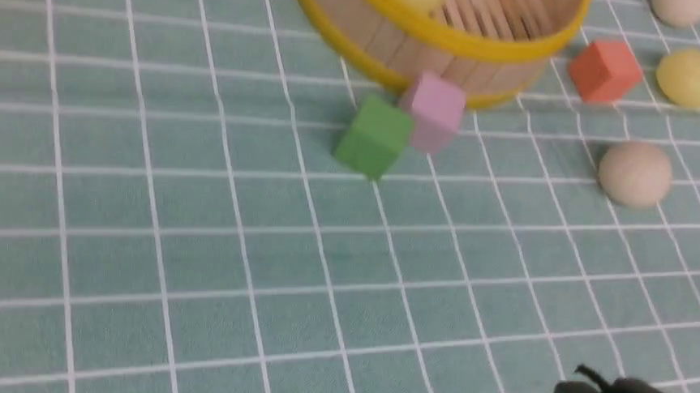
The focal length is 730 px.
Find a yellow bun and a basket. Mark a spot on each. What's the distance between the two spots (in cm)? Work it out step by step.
Yellow bun: at (687, 70), depth ≈ 58.8 cm
Basket: at (507, 22), depth ≈ 54.3 cm
Difference across the image ≈ 15.7 cm
Depth difference = 58.8 - 54.3 = 4.5 cm
Distance = sqrt(difference across the image^2 + depth difference^2) = sqrt(15.7^2 + 4.5^2) = 16.3 cm
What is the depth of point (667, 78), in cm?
59.8
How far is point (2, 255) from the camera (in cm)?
36.1
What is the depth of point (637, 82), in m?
0.56
